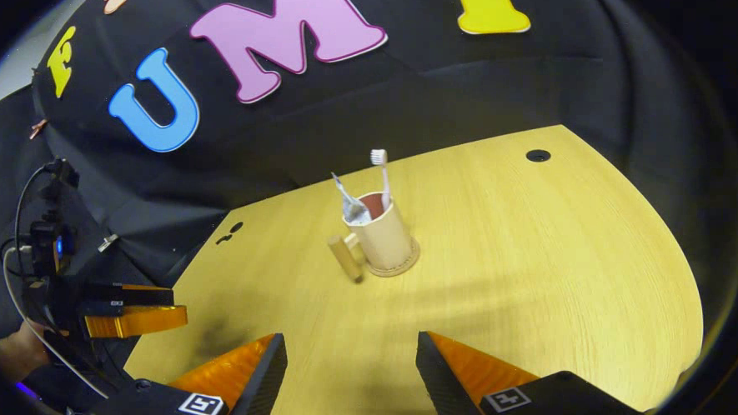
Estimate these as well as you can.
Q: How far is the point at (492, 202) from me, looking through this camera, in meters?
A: 0.435 m
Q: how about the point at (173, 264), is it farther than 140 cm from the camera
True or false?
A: False
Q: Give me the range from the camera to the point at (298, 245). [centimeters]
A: 55.4 cm
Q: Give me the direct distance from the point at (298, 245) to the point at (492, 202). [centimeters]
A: 39.9 cm
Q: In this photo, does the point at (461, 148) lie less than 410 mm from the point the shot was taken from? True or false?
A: False
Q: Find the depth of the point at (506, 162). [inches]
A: 19.9 in
